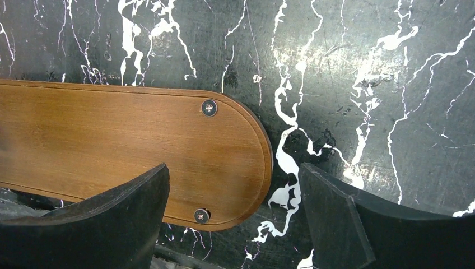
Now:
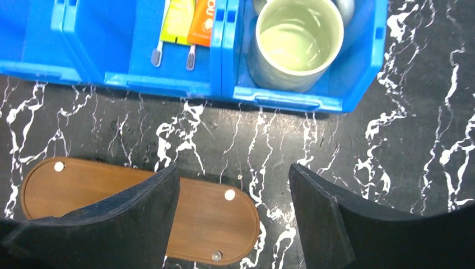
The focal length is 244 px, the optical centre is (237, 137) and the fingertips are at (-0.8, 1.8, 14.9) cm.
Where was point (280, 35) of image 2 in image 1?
out of view
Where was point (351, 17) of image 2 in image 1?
out of view
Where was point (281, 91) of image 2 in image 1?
out of view
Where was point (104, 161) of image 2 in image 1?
[55, 64]
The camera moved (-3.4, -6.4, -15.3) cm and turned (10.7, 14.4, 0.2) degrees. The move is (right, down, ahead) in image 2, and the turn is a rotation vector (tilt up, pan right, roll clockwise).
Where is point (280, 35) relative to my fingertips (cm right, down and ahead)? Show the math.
Match in image 1: out of view, so can't triangulate
Estimated depth ≈ 32.4 cm
Right of the camera = (x − centre x) × depth ÷ focal length = (280 − 237) × 32.4 ÷ 244 = 5.7 cm
Down from the camera = (y − centre y) × depth ÷ focal length = (35 − 137) × 32.4 ÷ 244 = -13.5 cm
Offset = (right, down, depth) − fingertips = (5.7, -13.5, 32.4) − (-0.8, 1.8, 14.9) = (6.5, -15.3, 17.5) cm
Would the fingertips close on that exact spot? no
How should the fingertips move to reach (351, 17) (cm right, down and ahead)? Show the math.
Match in image 1: out of view, so can't triangulate
Estimated depth ≈ 26.7 cm
Right of the camera ≈ 12.6 cm
Down from the camera ≈ -13.3 cm
Offset = (right, down, depth) − fingertips = (12.6, -13.3, 26.7) − (-0.8, 1.8, 14.9) = (13.4, -15.1, 11.8) cm
Would the fingertips close on that exact spot? no
